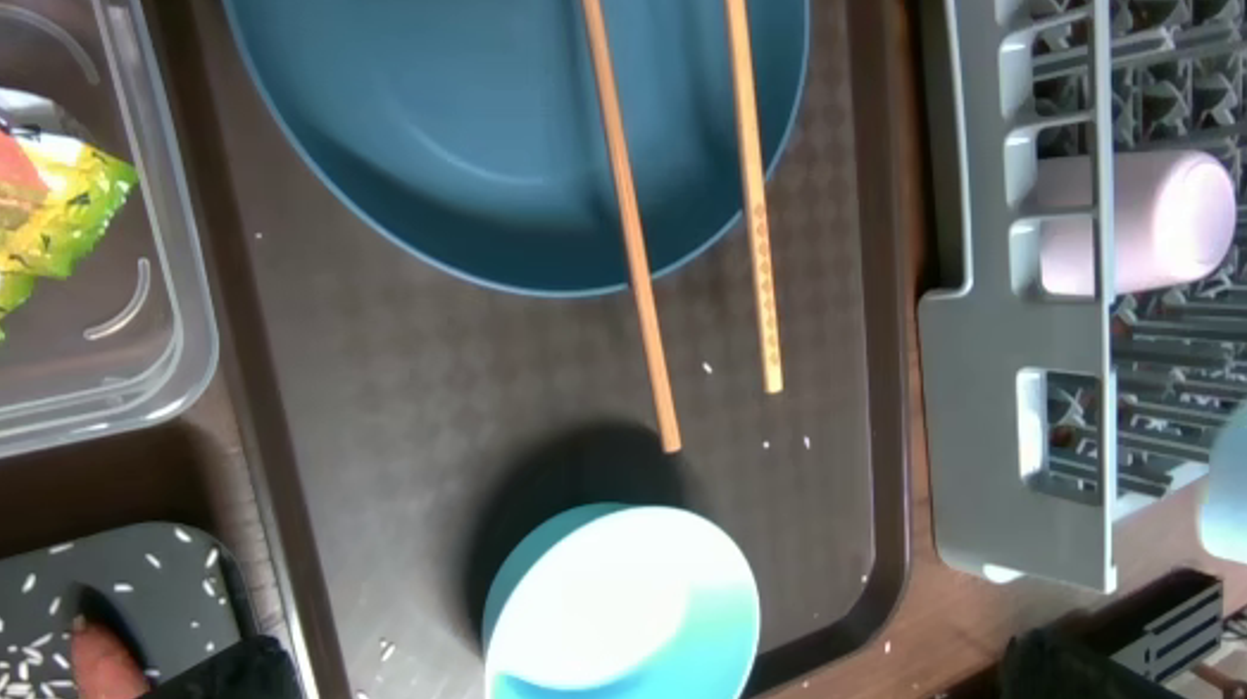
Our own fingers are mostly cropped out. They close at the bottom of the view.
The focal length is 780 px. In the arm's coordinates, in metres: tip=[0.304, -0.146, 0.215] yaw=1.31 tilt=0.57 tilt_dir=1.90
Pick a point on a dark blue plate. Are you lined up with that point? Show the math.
Dark blue plate: at (417, 67)
Where the gripper would land: (361, 410)
Error right in the picture ≈ 0.023 m
Error up in the picture ≈ 0.123 m
Picture right, in the arm's axes = (cos(yaw), sin(yaw)) = (cos(1.31), sin(1.31)) = (0.258, 0.966)
Picture up, in the arm's axes = (-sin(yaw), cos(yaw)) = (-0.966, 0.258)
Move = error right * picture right + error up * picture up = 0.023 * (0.258, 0.966) + 0.123 * (-0.966, 0.258) = (-0.113, 0.054) m
Target = tip + move = (0.304, -0.146) + (-0.113, 0.054) = (0.191, -0.092) m
Length of the move = sqrt((-0.113)^2 + 0.054^2) = 0.125 m
Lined up (within 0.02 m)? 0.125 >= 0.02, so no
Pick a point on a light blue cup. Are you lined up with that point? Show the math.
Light blue cup: at (624, 593)
Where the gripper would land: (361, 410)
Error right in the picture ≈ 0.109 m
Error up in the picture ≈ -0.089 m
Picture right, in the arm's axes = (cos(yaw), sin(yaw)) = (cos(1.31), sin(1.31)) = (0.258, 0.966)
Picture up, in the arm's axes = (-sin(yaw), cos(yaw)) = (-0.966, 0.258)
Move = error right * picture right + error up * picture up = 0.109 * (0.258, 0.966) + (-0.089) * (-0.966, 0.258) = (0.114, 0.082) m
Target = tip + move = (0.304, -0.146) + (0.114, 0.082) = (0.418, -0.064) m
Length of the move = sqrt(0.114^2 + 0.082^2) = 0.140 m
Lined up (within 0.02 m)? 0.140 >= 0.02, so no
